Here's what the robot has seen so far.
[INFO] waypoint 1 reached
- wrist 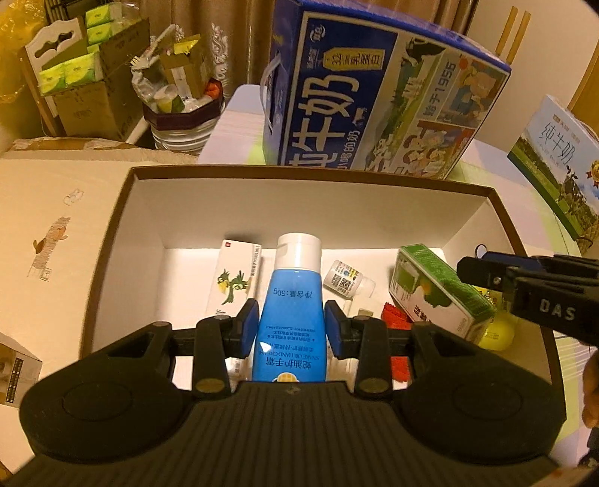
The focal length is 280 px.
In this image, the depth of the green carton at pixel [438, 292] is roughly 20.2 centimeters.
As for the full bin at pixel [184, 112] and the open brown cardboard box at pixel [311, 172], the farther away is the full bin.
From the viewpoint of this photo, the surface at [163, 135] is 87.1 centimeters away.
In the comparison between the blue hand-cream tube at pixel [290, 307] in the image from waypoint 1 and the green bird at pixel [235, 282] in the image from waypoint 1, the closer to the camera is the blue hand-cream tube.
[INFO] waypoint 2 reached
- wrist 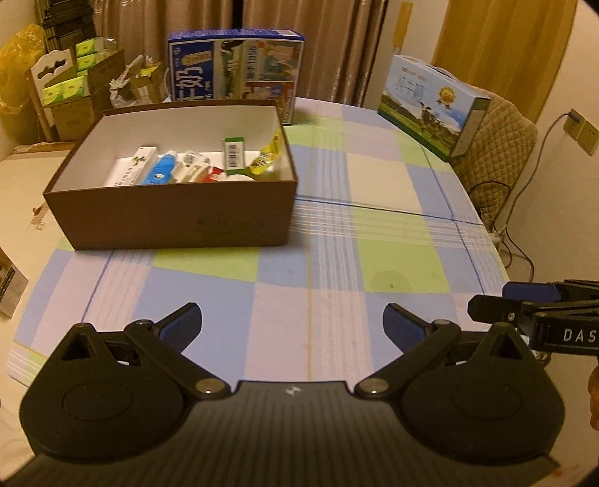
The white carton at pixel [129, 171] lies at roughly 42.6 centimeters from the camera.
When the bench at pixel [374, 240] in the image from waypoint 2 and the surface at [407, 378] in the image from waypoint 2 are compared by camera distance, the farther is the bench at pixel [374, 240] in the image from waypoint 2.
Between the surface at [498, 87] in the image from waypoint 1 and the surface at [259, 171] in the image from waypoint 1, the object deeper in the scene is the surface at [498, 87] in the image from waypoint 1.
